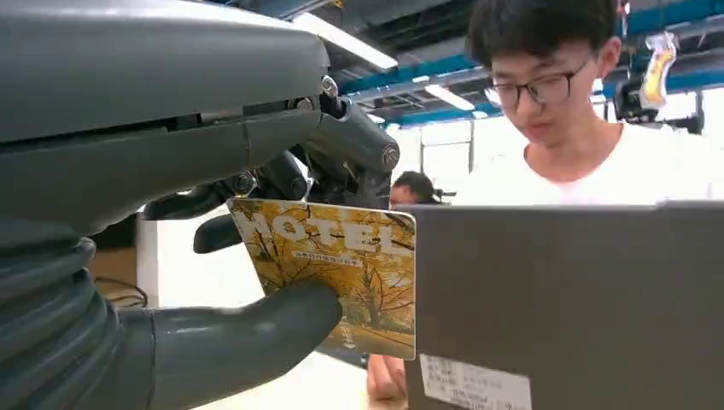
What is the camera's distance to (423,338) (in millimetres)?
220
